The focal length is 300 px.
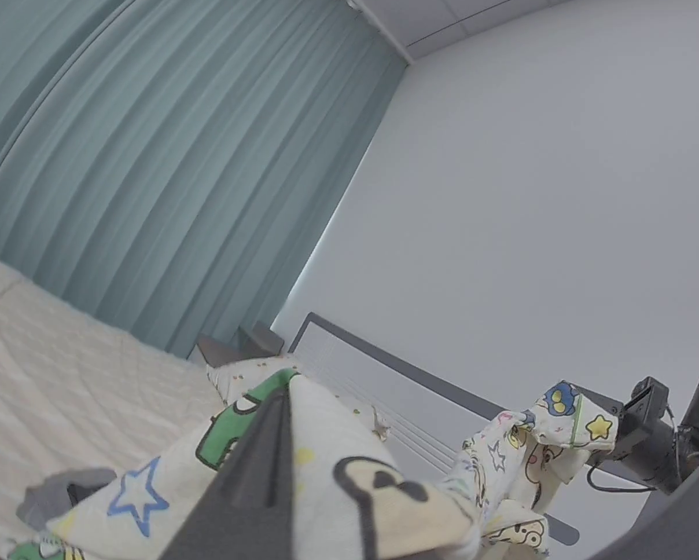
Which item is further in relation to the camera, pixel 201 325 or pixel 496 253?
pixel 201 325

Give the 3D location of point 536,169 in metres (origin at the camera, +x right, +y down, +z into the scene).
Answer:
(0.689, -0.367, 0.970)

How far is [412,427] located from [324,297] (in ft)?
2.700

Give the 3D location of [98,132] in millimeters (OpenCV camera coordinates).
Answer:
(-1157, -660, 973)

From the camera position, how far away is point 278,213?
168.6 centimetres

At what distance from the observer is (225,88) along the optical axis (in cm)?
129.3

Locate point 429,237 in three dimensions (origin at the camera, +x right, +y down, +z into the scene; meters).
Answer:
(0.329, -0.168, 1.219)

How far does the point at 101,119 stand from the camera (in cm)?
96.7

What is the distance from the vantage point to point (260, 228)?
164.6 centimetres

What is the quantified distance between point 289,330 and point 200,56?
1.575m

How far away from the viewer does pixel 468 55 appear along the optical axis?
156.6 cm

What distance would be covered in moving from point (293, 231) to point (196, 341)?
34.00 inches

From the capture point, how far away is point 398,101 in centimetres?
195.6

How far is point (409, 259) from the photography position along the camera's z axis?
124.5 centimetres

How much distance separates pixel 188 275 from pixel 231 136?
0.781 metres

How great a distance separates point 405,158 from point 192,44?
134.2 centimetres

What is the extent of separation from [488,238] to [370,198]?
81.3 cm

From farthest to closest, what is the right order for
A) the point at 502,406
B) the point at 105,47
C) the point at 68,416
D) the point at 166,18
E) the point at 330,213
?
1. the point at 330,213
2. the point at 166,18
3. the point at 105,47
4. the point at 502,406
5. the point at 68,416

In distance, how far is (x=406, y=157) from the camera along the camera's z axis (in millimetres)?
1590

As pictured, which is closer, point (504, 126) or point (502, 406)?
point (502, 406)

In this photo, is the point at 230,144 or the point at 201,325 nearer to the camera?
the point at 230,144

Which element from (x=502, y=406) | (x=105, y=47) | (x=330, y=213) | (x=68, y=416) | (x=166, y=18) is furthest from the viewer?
(x=330, y=213)

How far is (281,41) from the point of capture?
1427 mm
